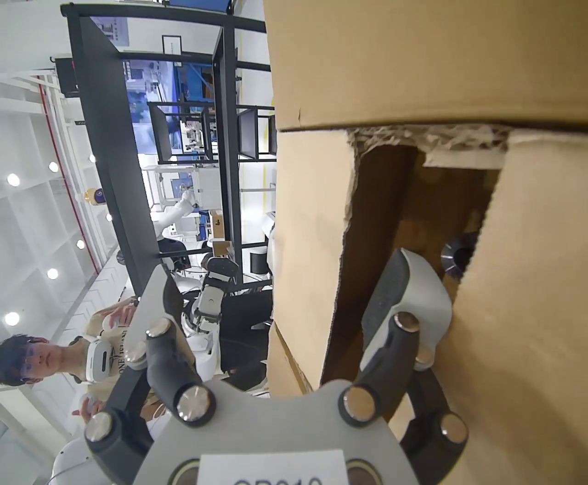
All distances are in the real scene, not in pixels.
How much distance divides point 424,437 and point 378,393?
0.93 inches

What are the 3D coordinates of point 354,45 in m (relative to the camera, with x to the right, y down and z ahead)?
(0.027, -0.080, 0.085)

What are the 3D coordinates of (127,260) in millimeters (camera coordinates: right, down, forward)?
(-475, 55, 644)

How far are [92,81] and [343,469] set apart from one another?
774 millimetres

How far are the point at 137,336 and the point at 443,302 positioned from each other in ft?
0.36

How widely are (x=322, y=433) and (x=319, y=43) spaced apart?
0.16 metres

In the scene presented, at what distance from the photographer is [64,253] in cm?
377.9

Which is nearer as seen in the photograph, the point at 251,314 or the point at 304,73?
the point at 304,73

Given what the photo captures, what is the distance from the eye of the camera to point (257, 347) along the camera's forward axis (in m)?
0.91

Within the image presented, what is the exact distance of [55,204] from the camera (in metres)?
3.68

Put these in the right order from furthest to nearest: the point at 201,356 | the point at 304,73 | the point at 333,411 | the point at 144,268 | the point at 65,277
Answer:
the point at 65,277
the point at 144,268
the point at 201,356
the point at 304,73
the point at 333,411

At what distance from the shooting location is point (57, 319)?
3.42 metres

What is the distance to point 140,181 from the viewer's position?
2.521 ft

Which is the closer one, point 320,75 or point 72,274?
point 320,75

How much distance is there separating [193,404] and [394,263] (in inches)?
3.34

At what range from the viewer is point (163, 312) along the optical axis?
0.282 ft

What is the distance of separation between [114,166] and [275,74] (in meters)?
0.63

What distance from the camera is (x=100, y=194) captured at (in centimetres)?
72.4

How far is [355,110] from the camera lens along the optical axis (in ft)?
0.32

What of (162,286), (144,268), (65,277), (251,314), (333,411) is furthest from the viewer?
(65,277)

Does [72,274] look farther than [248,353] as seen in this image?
Yes

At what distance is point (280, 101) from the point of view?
0.550 ft

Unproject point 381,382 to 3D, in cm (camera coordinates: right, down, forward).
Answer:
(2.7, 4.1, 6.3)
